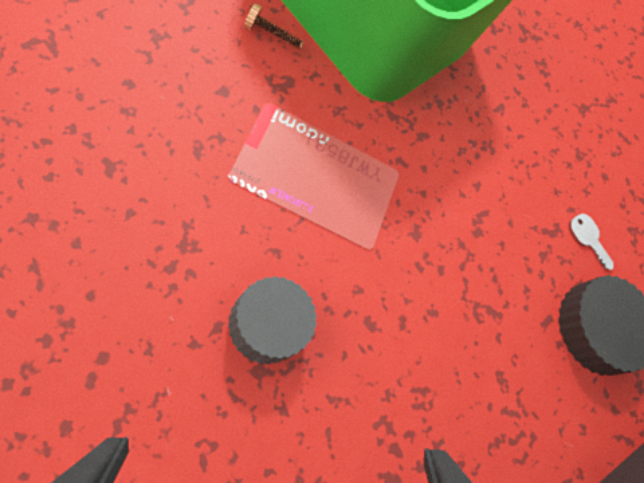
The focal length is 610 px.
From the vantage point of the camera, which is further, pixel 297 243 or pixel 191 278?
pixel 297 243

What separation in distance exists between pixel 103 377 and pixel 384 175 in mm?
183

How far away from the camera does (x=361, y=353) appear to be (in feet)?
1.006

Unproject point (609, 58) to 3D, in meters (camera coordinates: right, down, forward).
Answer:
(0.209, -0.133, 0.445)

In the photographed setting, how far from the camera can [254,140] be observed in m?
0.325

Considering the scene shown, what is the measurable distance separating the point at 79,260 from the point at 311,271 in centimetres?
11.2

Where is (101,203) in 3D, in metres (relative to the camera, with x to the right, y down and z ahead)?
(-0.105, -0.018, 0.287)

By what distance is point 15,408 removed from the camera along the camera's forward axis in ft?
0.813

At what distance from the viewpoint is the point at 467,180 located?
0.365 meters

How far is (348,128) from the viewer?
13.72 inches

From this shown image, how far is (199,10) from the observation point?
1.119ft

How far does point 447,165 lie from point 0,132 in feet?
0.789

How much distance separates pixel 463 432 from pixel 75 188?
0.227 metres

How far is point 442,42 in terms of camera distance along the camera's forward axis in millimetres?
314

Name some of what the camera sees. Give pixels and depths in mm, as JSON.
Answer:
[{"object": "bolt", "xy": [270, 27], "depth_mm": 342}, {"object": "key", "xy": [589, 238], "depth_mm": 378}, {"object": "card", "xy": [315, 176], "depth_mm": 330}, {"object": "cap", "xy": [271, 319], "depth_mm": 275}]

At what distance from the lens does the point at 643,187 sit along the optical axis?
1.354ft
